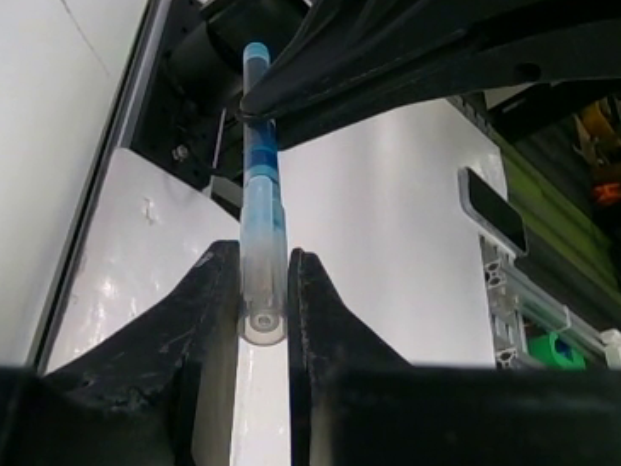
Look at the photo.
Give me the range from the camera to the point at [516, 221]. A rough figure will do. Tell me briefly.
Answer:
The point at [516, 221] sits about 96 centimetres away.
Tell which is farther away: the point at [51, 335] or the point at [213, 337]. Tell me briefly.
Answer:
The point at [51, 335] lies farther out.
Estimate the distance from the camera to the point at [106, 62]. A rough figure will do. Tell me briefly.
Answer:
The camera is 51 centimetres from the point at [106, 62].
So how far away from us is the point at [375, 351] in this picture? A rough figure will do. Tell me briefly.
Answer:
Roughly 9 centimetres from the viewpoint.
depth of the point at [546, 143]
A rough figure will do. Tell me briefly.
Answer:
391 centimetres or so.
From this vantage point, how far off is the point at [601, 208]? A rough figure will do. Tell me briefly.
Answer:
Looks like 405 centimetres.
